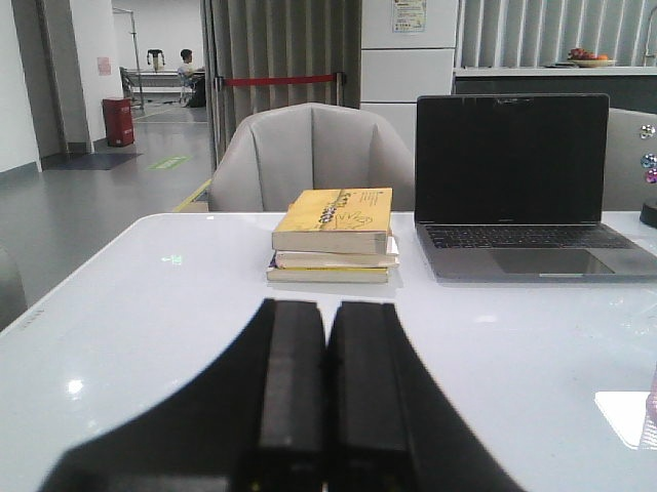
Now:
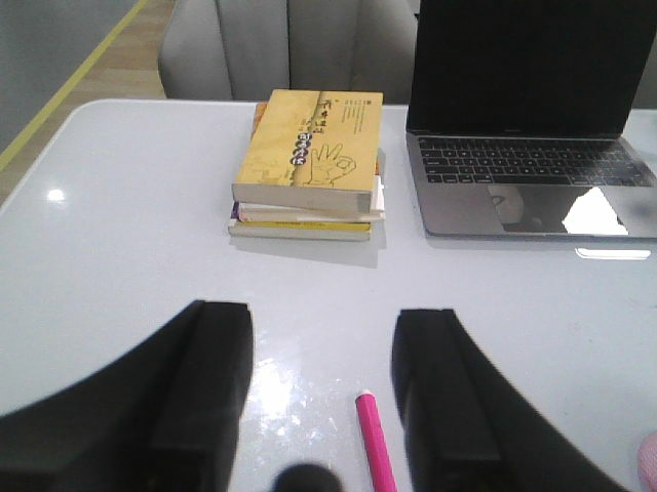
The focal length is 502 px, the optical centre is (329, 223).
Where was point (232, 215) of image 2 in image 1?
[270, 265]
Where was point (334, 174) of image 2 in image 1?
[354, 225]
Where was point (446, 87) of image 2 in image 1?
[443, 184]
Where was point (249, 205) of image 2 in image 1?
[285, 252]
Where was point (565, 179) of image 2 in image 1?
[555, 245]
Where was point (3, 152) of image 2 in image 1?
hidden
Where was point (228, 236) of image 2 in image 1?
[266, 281]
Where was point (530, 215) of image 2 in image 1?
[527, 265]
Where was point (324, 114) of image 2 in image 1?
[345, 199]
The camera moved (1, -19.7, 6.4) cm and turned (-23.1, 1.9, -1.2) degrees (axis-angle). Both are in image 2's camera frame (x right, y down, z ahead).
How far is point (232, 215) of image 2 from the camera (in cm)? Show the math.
Match in image 1: (270, 265)
Lens distortion: small
Without the rotation = (270, 265) rotated by (23.1, -1.9, 1.2) degrees = (251, 55)
Disparity in y = 55 - 215 = -160 px
Pixels from centre = 55 - 223 = -168 px
Depth = (focal length * move down - pixels from centre * move ahead) / disparity = (502 * (-19.7) - (-168) * 6.4) / (-160) = (-9889.4 - (-1075.2)) / (-160) = -8814.2 / (-160) = 55.1 cm
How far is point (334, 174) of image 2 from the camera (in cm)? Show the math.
Match in image 1: (354, 225)
Lens distortion: small
Without the rotation = (354, 225) rotated by (23.1, -1.9, 1.2) degrees = (341, 12)
Disparity in y = 12 - 174 = -162 px
Pixels from centre = 12 - 223 = -211 px
Depth = (focal length * move down - pixels from centre * move ahead) / disparity = (502 * (-19.7) - (-211) * 6.4) / (-162) = (-9889.4 - (-1350.4)) / (-162) = -8539 / (-162) = 52.7 cm
